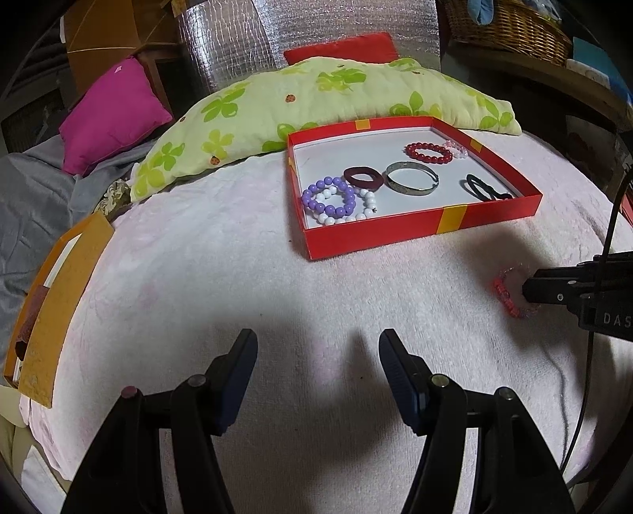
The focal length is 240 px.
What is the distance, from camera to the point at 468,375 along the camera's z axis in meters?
0.119

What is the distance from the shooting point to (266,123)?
352 millimetres

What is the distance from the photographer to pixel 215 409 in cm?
6.6

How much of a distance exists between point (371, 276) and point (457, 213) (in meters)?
0.094

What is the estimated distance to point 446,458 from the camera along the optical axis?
0.136 ft

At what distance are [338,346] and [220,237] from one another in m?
0.171

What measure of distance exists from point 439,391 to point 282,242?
185 mm

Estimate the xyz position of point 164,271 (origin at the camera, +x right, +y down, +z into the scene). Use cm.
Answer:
(-16.5, -0.1, 22.8)

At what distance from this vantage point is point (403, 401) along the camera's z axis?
7.7 centimetres

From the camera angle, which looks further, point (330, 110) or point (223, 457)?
point (330, 110)

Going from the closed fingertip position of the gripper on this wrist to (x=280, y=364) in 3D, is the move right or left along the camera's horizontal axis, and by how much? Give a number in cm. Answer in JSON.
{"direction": "left", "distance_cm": 2.3}

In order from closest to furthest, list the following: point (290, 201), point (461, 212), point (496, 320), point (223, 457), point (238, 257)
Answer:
point (223, 457), point (496, 320), point (461, 212), point (238, 257), point (290, 201)

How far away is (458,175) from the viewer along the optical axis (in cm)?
24.6

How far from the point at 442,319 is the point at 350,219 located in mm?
116

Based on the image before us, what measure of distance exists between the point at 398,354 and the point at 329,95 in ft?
1.373

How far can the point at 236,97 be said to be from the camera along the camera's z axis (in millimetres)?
360

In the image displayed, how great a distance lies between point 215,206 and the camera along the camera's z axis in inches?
11.59

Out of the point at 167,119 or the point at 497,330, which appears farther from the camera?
the point at 167,119

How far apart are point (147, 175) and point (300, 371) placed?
0.474m

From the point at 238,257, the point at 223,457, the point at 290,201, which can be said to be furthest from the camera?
the point at 290,201

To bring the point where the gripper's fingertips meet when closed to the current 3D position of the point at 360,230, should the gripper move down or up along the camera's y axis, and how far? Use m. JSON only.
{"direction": "up", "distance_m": 0.066}

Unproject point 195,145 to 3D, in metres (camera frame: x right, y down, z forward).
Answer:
(-0.222, -0.232, 0.363)

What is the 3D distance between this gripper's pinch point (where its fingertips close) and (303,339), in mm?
31

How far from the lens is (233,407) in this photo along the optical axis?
7.6cm

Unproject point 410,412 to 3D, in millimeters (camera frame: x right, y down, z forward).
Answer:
(33, 49, 69)

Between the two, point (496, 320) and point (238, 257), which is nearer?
point (496, 320)

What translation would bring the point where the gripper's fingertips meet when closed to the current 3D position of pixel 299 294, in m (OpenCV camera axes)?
(-0.012, -0.018, 0.052)
